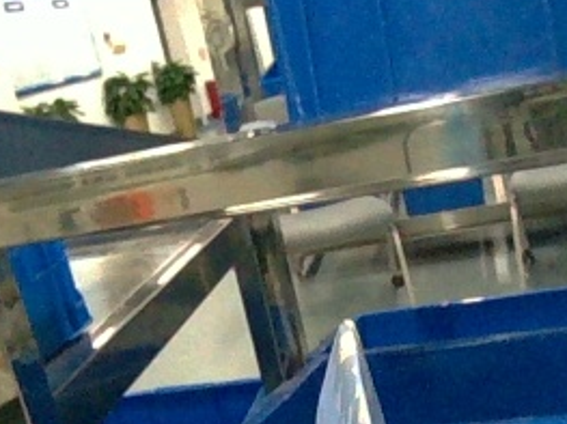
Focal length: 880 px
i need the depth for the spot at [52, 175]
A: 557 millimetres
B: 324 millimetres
A
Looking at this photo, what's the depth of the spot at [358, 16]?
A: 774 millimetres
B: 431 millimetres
A
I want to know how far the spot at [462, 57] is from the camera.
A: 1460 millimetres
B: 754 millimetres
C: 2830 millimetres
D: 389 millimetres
B
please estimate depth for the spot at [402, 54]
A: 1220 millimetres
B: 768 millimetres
B
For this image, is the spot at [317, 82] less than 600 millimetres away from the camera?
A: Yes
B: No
B
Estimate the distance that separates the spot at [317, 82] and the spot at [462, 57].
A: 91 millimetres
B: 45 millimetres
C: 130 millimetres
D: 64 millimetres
C
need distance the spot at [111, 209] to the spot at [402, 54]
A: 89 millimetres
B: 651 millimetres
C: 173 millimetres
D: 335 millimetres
D
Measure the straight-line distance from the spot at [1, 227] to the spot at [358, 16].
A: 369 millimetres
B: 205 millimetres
A
